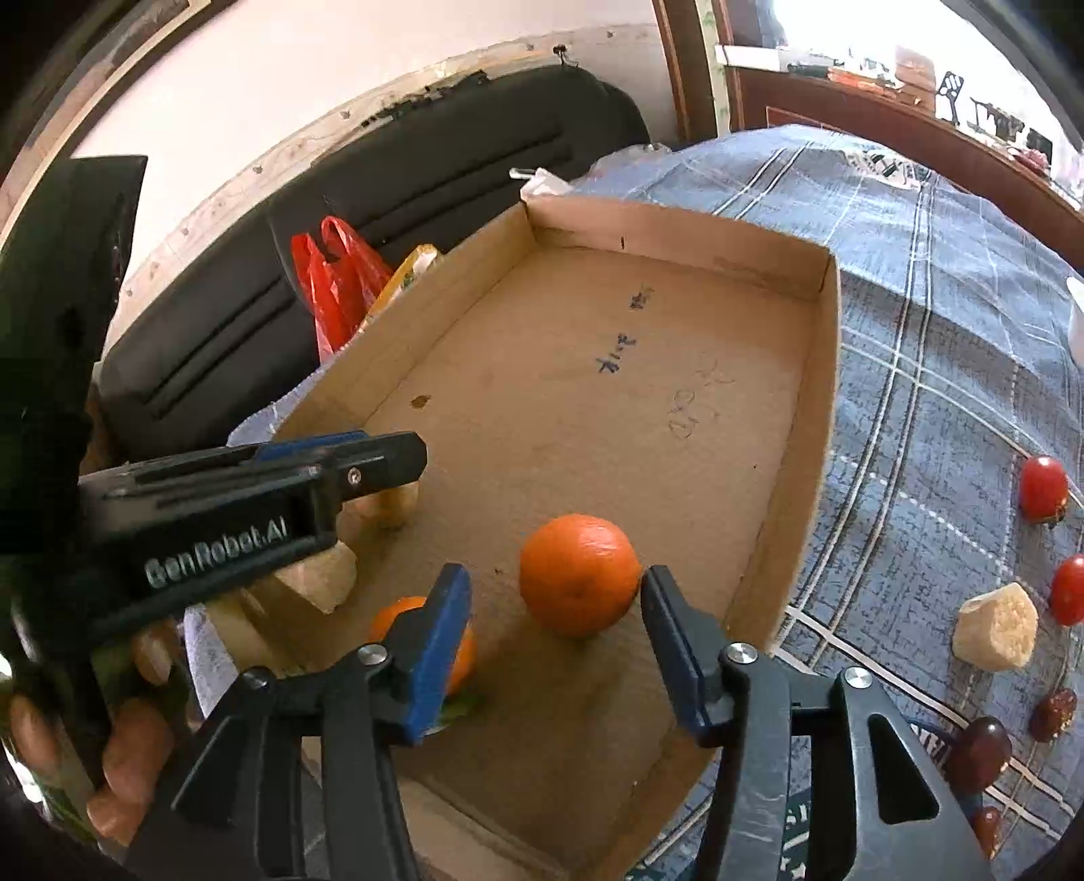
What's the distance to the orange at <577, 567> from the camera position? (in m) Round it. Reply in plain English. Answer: In camera coordinates, the orange at <577, 567> has a depth of 0.11m.
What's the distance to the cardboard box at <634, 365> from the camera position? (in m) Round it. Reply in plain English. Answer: In camera coordinates, the cardboard box at <634, 365> has a depth of 0.19m.
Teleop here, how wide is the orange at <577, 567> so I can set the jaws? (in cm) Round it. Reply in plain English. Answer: The width of the orange at <577, 567> is 3cm.
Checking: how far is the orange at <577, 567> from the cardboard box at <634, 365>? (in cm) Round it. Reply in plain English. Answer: Measured in 3D, the distance from the orange at <577, 567> to the cardboard box at <634, 365> is 11cm.
